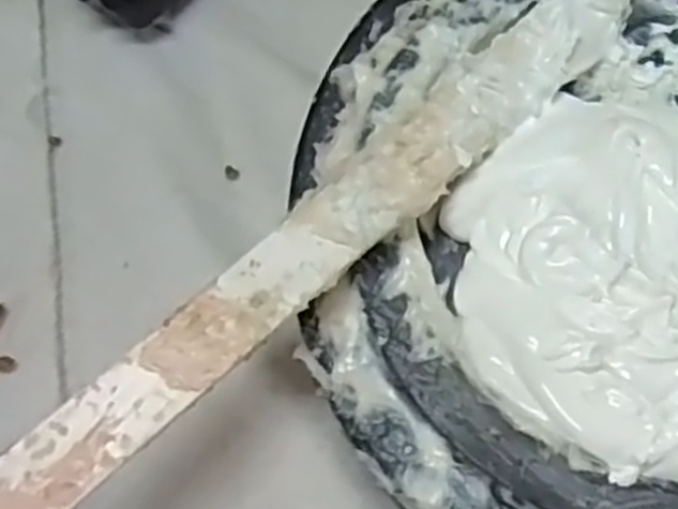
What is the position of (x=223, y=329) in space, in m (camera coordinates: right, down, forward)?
(-0.032, 0.022, 0.273)

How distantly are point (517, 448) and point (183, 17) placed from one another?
0.24 meters

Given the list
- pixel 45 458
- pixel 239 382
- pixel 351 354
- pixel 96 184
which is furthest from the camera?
pixel 96 184

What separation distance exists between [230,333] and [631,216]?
0.13 meters

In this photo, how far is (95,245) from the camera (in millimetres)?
367

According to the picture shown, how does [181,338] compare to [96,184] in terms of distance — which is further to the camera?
[96,184]

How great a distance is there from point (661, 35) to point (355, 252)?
0.16 meters

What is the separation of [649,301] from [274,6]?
0.22 meters

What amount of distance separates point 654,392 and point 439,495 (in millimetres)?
75

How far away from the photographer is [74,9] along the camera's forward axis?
0.40m

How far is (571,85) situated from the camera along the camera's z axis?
1.047 ft

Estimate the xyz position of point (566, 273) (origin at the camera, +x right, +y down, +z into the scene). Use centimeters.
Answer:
(7.6, 0.7, 27.6)

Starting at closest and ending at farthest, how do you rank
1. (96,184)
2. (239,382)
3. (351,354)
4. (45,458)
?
(45,458)
(351,354)
(239,382)
(96,184)

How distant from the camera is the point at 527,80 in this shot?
302mm

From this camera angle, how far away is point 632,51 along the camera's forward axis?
320 mm

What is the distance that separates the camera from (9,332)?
0.36 metres

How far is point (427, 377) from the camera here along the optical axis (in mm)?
286

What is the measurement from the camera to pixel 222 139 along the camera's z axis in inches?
14.54

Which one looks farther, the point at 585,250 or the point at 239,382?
the point at 239,382

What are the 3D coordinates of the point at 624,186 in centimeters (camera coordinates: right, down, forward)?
(9.9, -2.3, 28.2)

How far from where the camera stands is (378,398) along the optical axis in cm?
28.8

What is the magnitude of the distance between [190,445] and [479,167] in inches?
5.69
